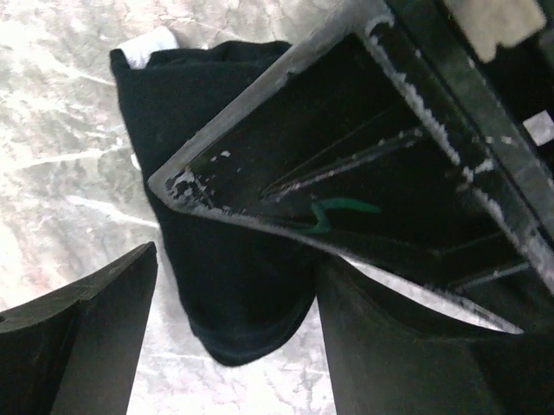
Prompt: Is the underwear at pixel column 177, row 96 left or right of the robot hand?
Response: left

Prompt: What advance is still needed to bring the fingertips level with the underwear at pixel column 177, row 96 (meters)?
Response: 0.009

